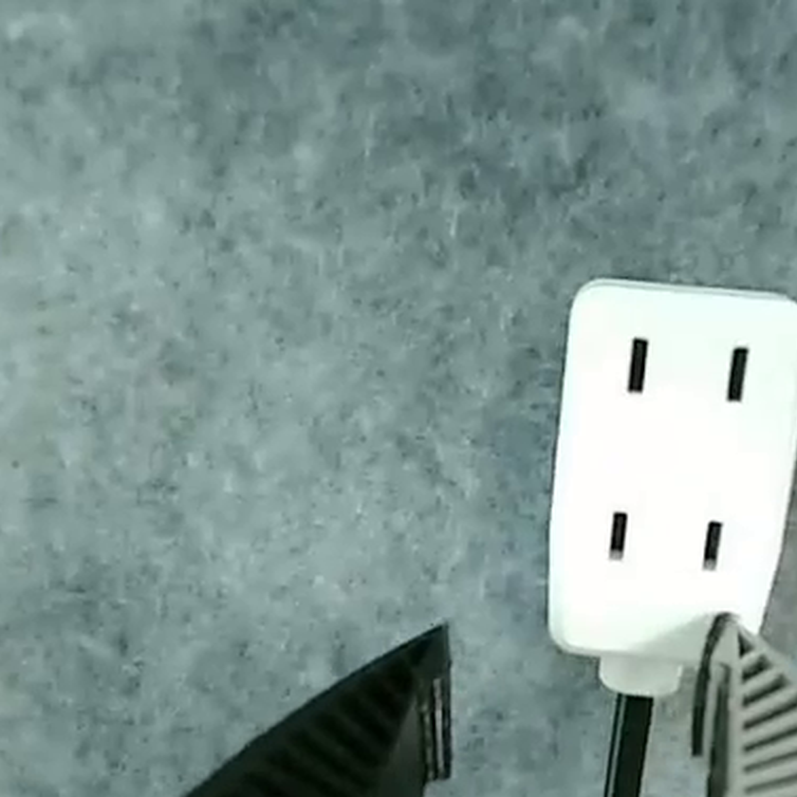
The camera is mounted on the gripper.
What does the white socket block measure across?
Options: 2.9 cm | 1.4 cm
2.9 cm
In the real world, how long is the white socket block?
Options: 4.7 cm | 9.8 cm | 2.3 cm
4.7 cm
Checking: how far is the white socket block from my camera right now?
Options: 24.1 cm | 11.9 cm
11.9 cm
